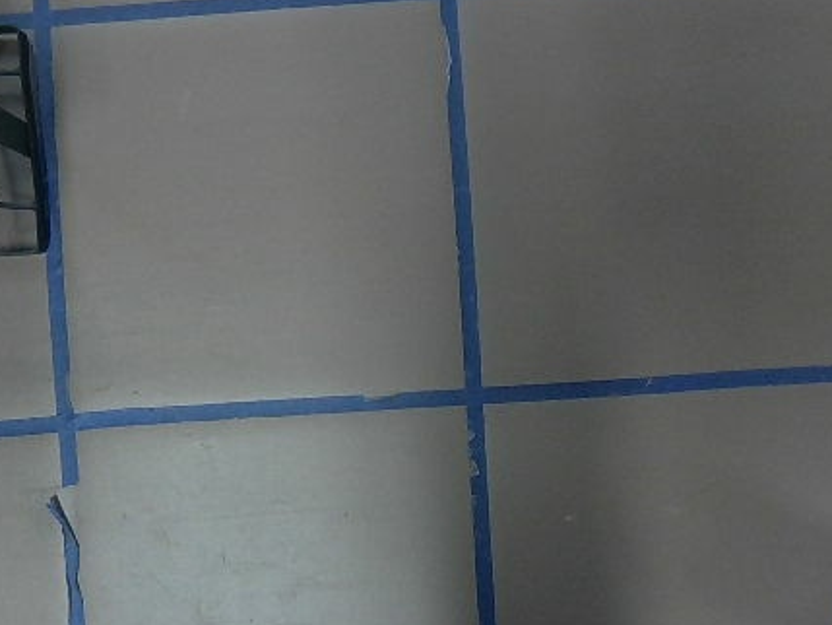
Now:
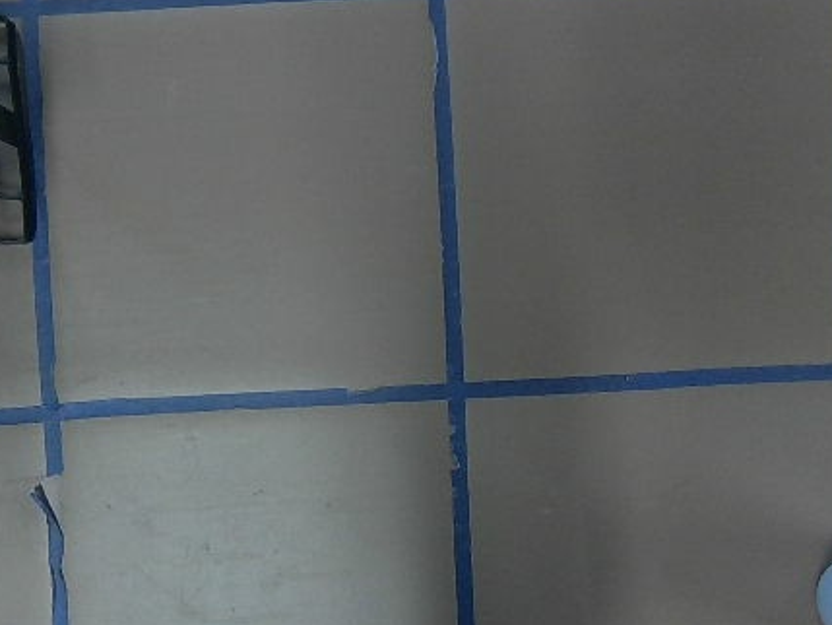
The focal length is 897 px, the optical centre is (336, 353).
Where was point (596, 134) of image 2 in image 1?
[612, 135]
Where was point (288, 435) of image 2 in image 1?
[304, 443]
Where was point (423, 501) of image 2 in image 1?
[442, 509]
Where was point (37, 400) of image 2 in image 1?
[52, 410]
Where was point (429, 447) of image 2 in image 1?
[447, 454]
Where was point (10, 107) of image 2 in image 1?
[23, 118]
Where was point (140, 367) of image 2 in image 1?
[155, 376]
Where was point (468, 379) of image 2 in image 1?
[486, 384]
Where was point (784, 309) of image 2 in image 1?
[808, 309]
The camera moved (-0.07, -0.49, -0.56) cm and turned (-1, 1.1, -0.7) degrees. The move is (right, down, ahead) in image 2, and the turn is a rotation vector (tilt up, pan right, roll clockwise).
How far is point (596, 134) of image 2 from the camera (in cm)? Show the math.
In image 1: (612, 135)
Lens distortion: small
With the camera's turn undone = (612, 135) rotated by (1, -1.1, 0.7) degrees = (597, 123)
Shift in y = 123 - 134 = -11 px
Pixels from centre = 123 - 353 = -230 px
Depth = (focal length * move down - pixels from centre * move ahead) / shift = (897 * (-0.49) - (-230) * (-0.56)) / (-11) = (-439.53 - 128.8) / (-11) = -568.33 / (-11) = 51.7 cm
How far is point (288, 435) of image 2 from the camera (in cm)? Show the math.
In image 1: (304, 443)
Lens distortion: small
With the camera's turn undone = (304, 443) rotated by (1, -1.1, 0.7) degrees = (286, 427)
Shift in y = 427 - 435 = -8 px, too small to triangulate
Estimated depth ≈ 52.9 cm
